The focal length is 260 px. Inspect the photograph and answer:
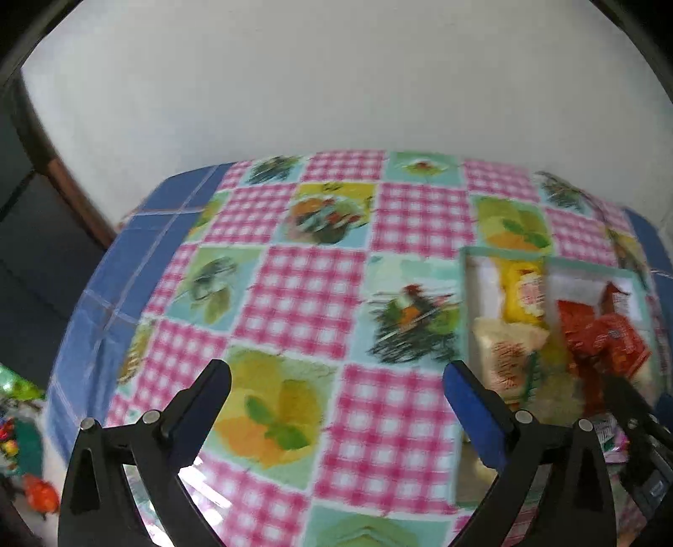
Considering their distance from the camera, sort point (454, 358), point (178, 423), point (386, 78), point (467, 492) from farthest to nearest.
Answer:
point (386, 78)
point (454, 358)
point (467, 492)
point (178, 423)

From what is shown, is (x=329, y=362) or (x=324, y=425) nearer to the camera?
(x=324, y=425)

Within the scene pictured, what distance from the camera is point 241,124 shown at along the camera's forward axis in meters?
0.404

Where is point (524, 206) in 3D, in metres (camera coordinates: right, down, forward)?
(0.261, -0.114, 0.272)

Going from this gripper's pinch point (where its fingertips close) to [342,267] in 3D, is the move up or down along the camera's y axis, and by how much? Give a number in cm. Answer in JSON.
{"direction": "up", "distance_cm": 5.8}

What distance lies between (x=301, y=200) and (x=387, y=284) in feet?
0.578

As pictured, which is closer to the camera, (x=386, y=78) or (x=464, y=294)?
(x=464, y=294)

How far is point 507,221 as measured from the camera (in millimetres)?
264

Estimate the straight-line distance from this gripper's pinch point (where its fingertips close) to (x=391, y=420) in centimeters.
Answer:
10.1

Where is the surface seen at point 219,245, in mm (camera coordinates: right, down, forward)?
(-160, -60, 329)

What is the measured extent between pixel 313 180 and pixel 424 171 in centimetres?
16.5

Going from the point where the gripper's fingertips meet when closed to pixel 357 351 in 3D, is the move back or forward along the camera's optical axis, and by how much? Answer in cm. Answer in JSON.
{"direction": "forward", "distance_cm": 9.3}

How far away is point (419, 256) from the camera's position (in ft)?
0.865

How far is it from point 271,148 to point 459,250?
1.280ft

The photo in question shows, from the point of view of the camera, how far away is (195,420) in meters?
0.071

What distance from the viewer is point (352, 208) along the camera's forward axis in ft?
1.034

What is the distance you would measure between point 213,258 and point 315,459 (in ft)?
0.894

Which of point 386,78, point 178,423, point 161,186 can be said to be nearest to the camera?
point 178,423

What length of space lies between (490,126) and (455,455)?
0.428 meters

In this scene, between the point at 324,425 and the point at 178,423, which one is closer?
the point at 178,423

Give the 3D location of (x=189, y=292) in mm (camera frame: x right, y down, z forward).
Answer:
(-189, 5, 296)

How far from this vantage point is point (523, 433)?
54mm

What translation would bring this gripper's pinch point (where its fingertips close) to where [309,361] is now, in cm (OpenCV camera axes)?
(-2.3, 3.0, 9.5)

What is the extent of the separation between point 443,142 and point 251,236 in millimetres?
329

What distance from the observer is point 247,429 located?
197 mm

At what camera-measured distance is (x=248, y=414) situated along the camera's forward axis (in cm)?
20.5

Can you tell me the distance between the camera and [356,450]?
6.97 inches
